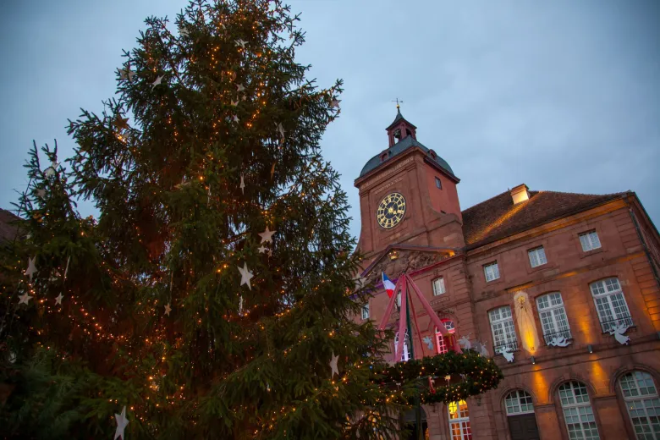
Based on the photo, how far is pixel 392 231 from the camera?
31516 mm

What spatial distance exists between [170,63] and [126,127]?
7.26 feet

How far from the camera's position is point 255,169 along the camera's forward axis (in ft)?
33.4

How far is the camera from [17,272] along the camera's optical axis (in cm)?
566

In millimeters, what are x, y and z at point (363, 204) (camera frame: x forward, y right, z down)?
(34438, 2680, -1255)

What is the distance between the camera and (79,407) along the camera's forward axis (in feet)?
14.9

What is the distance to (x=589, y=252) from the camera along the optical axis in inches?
863

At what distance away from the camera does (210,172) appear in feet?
23.7

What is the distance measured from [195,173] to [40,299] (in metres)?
3.27

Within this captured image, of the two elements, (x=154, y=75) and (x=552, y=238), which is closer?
(x=154, y=75)

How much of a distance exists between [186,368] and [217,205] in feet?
9.14

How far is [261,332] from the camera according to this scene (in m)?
7.45

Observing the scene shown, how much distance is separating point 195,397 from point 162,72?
654 centimetres

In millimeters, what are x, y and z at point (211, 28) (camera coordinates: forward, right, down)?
(10727, -2948, -4786)

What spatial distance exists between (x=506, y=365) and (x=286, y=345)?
752 inches

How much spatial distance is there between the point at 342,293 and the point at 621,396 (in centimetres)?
1791

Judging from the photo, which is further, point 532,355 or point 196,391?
point 532,355

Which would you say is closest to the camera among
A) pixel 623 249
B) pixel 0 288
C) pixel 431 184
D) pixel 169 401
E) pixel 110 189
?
pixel 0 288

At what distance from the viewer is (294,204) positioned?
359 inches

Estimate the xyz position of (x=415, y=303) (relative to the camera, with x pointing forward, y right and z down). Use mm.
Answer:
(27625, 5469, 5361)

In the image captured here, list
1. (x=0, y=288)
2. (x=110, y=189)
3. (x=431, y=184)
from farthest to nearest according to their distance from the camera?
(x=431, y=184) > (x=110, y=189) > (x=0, y=288)

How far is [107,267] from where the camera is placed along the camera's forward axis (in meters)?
6.48

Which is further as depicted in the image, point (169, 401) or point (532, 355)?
point (532, 355)
